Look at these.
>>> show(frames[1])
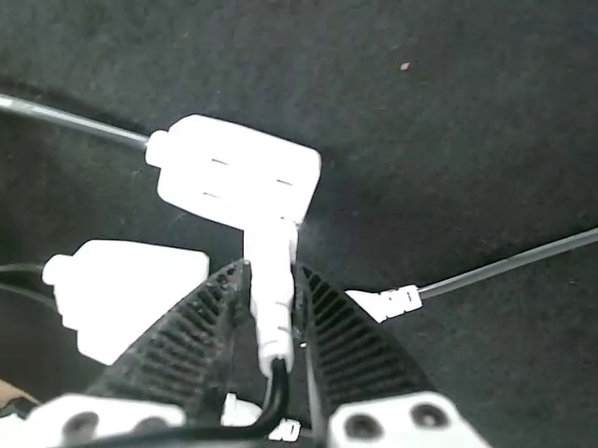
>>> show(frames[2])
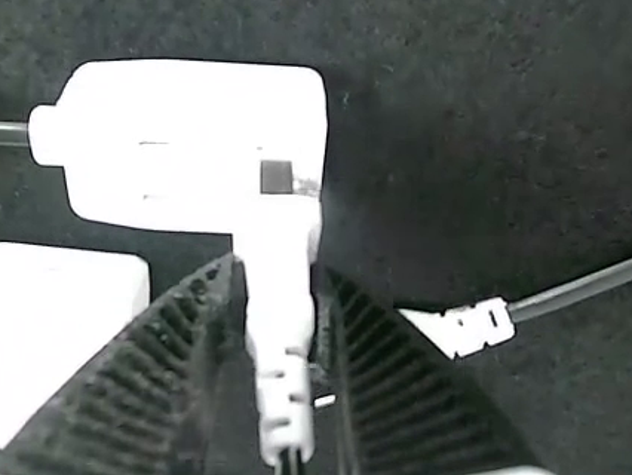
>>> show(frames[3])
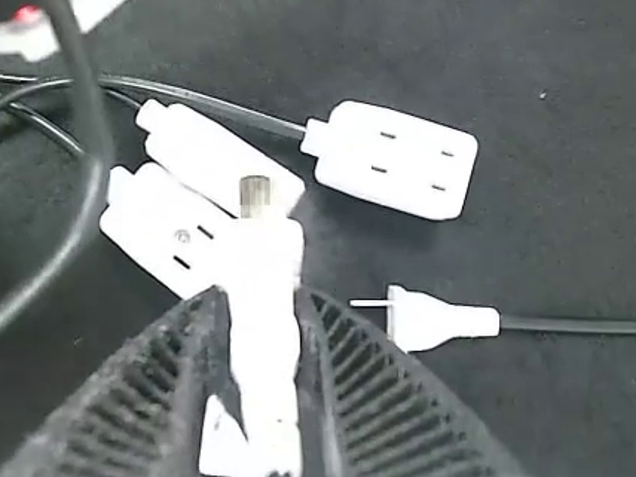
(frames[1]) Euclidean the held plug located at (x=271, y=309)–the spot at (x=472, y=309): 10.0 centimetres.
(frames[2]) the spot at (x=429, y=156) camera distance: 14.2 centimetres.
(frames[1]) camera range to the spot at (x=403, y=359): 9.1 centimetres.
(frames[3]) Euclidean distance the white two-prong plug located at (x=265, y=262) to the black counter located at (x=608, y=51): 19.0 centimetres.
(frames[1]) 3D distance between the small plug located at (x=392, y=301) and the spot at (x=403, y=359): 8.4 centimetres.
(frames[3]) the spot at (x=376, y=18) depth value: 24.3 centimetres.
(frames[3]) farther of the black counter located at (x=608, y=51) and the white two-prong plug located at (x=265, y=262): The black counter.
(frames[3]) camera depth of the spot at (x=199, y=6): 23.4 centimetres.
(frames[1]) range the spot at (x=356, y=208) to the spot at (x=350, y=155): 2.1 centimetres.
